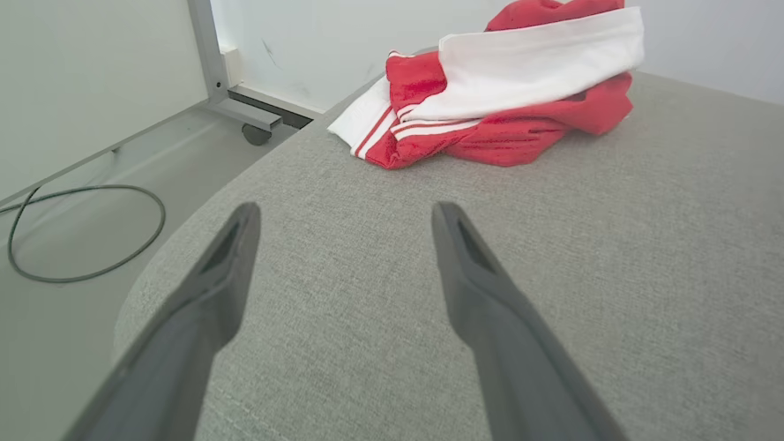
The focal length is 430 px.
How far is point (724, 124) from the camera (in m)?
0.34
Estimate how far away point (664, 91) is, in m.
0.39
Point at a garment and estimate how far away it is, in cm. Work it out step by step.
Location: (482, 100)
Endpoints: (351, 148), (643, 35)
Size in pixels = √((643 - 351)² + (148 - 35)²) = 313 px
True size ≈ 21.4 cm
Distance = focal length · true size / size in pixels = 430 · 21.4 / 313 = 29.4 cm
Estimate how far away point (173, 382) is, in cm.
6.5
